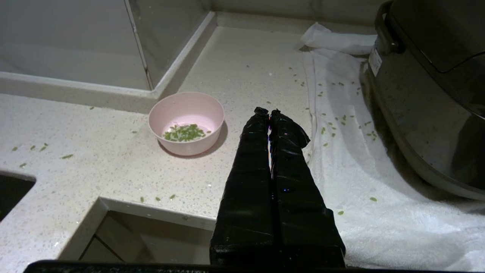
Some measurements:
Operator: Is the small pink bowl at 191,107 too broad to fit between fingers with a 20 cm opening?
Robot: No
Operator: The small pink bowl at 191,107 stays where it is. Does the white towel at 411,226 need to be moved left or right to reach it?
Robot: left
Operator: With respect to the picture, does the white towel at 411,226 head down or up to reach the small pink bowl at 191,107?
Robot: up
